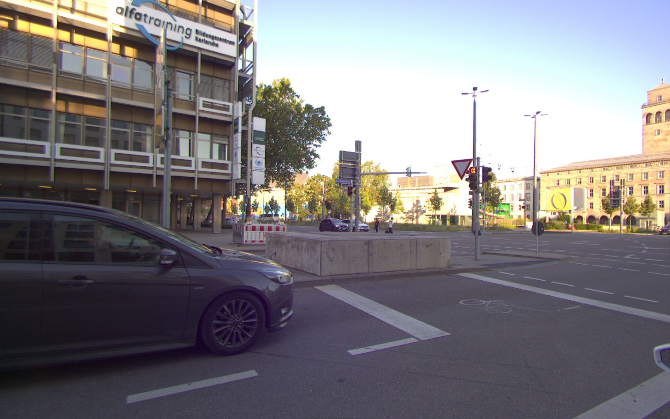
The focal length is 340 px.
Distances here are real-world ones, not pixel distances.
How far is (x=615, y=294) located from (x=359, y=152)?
74.5 feet

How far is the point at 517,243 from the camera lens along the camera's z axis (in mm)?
19721

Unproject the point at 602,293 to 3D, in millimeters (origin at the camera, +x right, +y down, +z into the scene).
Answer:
(5319, 1576, 6912)

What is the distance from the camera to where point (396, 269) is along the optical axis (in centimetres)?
823

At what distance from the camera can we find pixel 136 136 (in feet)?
87.4

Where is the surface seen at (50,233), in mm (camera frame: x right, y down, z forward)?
(-2630, 185, 3149)

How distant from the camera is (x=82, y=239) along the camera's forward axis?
3.74 meters

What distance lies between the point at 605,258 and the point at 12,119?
33.7m

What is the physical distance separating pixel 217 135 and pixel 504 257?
67.9 feet

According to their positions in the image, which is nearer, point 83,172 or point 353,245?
point 353,245

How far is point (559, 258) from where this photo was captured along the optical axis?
12379 mm

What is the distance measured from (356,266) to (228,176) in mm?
18989

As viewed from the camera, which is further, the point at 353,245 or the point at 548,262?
the point at 548,262

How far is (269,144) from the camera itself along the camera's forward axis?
4320 centimetres

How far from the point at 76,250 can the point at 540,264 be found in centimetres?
1155

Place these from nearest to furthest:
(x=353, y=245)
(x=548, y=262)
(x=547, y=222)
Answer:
(x=353, y=245)
(x=548, y=262)
(x=547, y=222)

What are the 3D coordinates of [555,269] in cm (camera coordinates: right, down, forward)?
(629, 159, 995)

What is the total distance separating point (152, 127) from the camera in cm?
872

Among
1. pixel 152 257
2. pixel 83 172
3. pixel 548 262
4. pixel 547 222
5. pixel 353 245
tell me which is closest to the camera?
pixel 152 257

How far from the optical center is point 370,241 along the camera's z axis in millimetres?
7925

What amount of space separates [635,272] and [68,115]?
93.4 ft

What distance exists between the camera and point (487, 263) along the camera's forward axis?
425 inches

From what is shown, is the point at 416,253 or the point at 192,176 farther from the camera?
the point at 192,176
